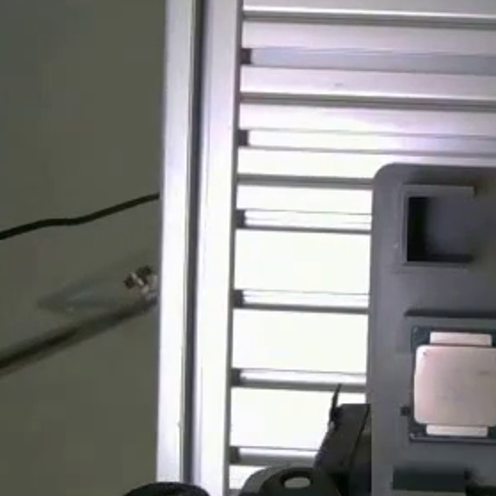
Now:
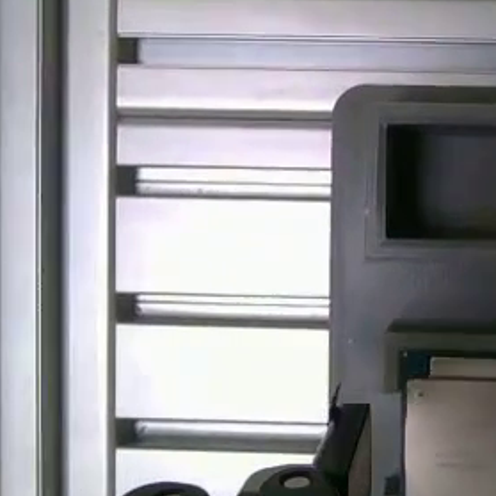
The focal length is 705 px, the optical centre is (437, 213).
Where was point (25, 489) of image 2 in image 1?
[173, 414]
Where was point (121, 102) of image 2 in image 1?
[240, 170]
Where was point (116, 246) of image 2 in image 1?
[234, 260]
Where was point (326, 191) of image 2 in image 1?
[367, 227]
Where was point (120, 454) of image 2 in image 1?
[233, 391]
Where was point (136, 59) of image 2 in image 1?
[249, 143]
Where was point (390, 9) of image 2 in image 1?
[409, 116]
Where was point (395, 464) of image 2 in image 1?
[407, 399]
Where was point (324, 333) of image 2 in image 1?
[365, 317]
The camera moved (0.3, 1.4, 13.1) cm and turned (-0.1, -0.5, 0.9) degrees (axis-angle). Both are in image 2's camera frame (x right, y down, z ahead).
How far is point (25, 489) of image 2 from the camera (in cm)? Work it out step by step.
Same point in image 1: (173, 414)
Lens distortion: too large to triangulate
Depth by eye: about 21.8 cm
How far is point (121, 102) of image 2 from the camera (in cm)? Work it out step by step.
Same point in image 1: (240, 170)
Lens distortion: small
Without the rotation = (240, 170) rotated by (0.1, 0.5, -0.9) degrees = (246, 172)
Shift in x = 246 - 121 = 125 px
Pixels from centre = 246 - 437 = -191 px
Depth = (focal length * move right - pixels from centre * move ahead) / shift = (705 * 0.3 - (-191) * 13.1) / 125 = (211.5 - (-2502.1)) / 125 = 2713.6 / 125 = 21.7 cm
